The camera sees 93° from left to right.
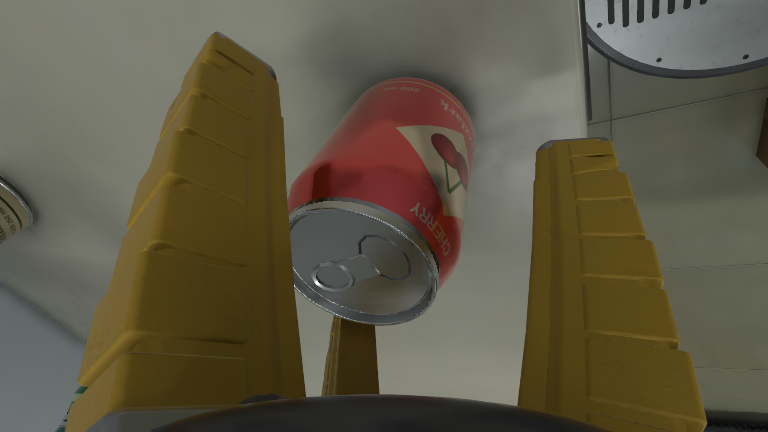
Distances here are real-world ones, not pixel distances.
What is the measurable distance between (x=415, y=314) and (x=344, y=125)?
66mm

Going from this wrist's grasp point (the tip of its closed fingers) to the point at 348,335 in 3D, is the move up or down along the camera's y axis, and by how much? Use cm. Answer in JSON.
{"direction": "down", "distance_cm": 5.1}

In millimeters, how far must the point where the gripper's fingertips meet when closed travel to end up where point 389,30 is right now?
70

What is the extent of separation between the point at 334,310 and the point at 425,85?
0.090m

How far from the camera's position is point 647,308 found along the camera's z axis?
66 millimetres

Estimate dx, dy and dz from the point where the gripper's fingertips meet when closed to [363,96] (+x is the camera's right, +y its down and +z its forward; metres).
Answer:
(-0.010, -0.040, 0.011)

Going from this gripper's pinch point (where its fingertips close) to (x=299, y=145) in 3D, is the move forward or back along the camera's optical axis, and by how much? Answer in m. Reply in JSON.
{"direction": "forward", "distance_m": 0.063}

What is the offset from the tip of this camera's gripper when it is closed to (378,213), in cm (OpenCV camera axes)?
(-0.3, 0.7, -4.4)

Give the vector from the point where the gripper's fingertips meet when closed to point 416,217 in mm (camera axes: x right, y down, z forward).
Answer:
(7, 8, -40)

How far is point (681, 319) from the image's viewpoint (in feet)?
4.539

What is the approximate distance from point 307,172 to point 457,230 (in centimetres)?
4.6

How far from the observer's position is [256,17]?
6.32 inches

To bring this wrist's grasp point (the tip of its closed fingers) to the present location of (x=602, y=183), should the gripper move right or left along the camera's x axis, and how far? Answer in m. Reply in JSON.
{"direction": "right", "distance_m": 0.055}

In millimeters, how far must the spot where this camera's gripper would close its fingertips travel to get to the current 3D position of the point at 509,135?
68

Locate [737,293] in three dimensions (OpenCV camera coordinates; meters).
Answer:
(1.200, 0.263, 1.248)

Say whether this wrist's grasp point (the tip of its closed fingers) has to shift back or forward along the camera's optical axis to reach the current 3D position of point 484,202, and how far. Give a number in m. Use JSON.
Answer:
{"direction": "forward", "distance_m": 0.056}

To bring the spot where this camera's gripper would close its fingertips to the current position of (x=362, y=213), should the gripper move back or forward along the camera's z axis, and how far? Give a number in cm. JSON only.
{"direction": "back", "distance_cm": 4.5}

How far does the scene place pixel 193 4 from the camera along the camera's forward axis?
0.539 ft

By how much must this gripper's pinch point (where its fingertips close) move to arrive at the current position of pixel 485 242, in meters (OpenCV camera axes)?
(0.056, 0.023, 0.073)

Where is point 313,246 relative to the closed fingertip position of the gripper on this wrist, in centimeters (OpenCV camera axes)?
(-2.2, 1.7, -2.8)
